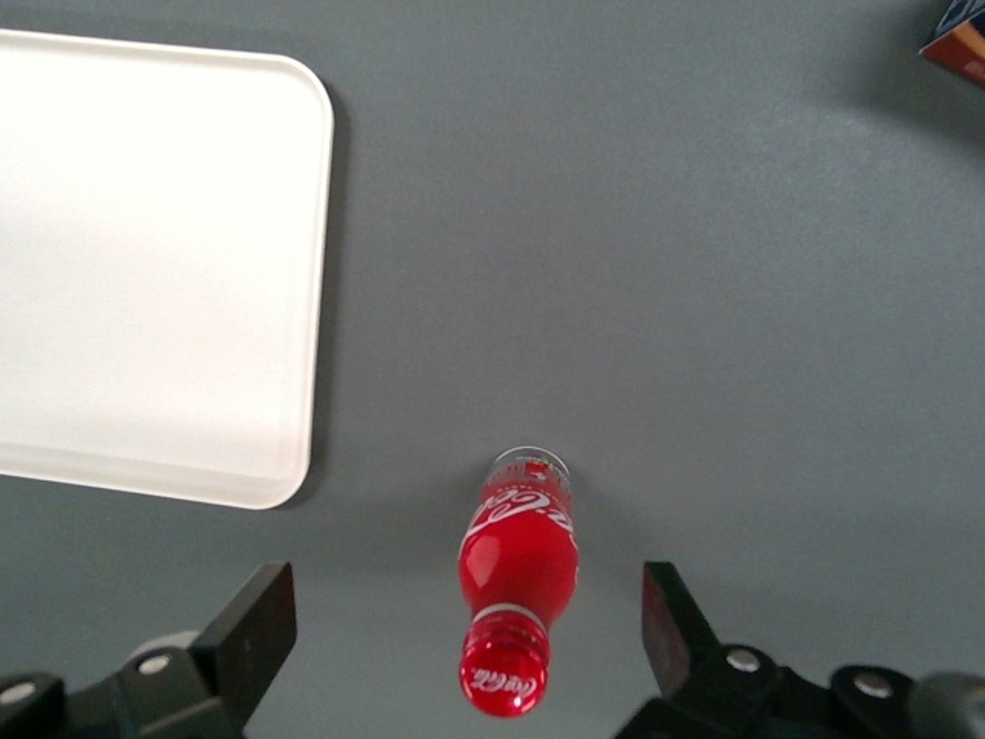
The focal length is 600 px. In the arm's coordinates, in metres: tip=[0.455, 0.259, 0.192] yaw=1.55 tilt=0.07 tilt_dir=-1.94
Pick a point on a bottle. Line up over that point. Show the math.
Bottle: pixel (520, 585)
Spot straight below the gripper: (507, 420)
Gap right in the image ≈ 0.013 m
Gap up in the image ≈ -0.033 m
Image right, in the arm's axes = (cos(yaw), sin(yaw)) = (cos(1.55), sin(1.55)) = (0.021, 1.000)
Image up, in the arm's axes = (-sin(yaw), cos(yaw)) = (-1.000, 0.021)
Move = gap right × image right + gap up × image up = 0.013 × (0.021, 1.000) + (-0.033) × (-1.000, 0.021) = (0.033, 0.012) m
New position = tip + move = (0.455, 0.259) + (0.033, 0.012) = (0.488, 0.271) m
Distance to move = √(0.033² + 0.012²) = 0.035 m
Lined up already (within 0.02 m)? 0.035 ≥ 0.02, so no
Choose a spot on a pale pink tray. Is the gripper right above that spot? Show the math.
Pale pink tray: pixel (153, 260)
Spot straight below the gripper: (507, 420)
Gap right in the image ≈ -0.215 m
Gap up in the image ≈ 0.103 m
Image right, in the arm's axes = (cos(yaw), sin(yaw)) = (cos(1.55), sin(1.55)) = (0.021, 1.000)
Image up, in the arm's axes = (-sin(yaw), cos(yaw)) = (-1.000, 0.021)
Move = gap right × image right + gap up × image up = -0.215 × (0.021, 1.000) + 0.103 × (-1.000, 0.021) = (-0.108, -0.213) m
New position = tip + move = (0.455, 0.259) + (-0.108, -0.213) = (0.347, 0.046) m
Distance to move = √((-0.108)² + (-0.213)²) = 0.239 m
Lined up (within 0.02 m)? 0.239 ≥ 0.02, so no
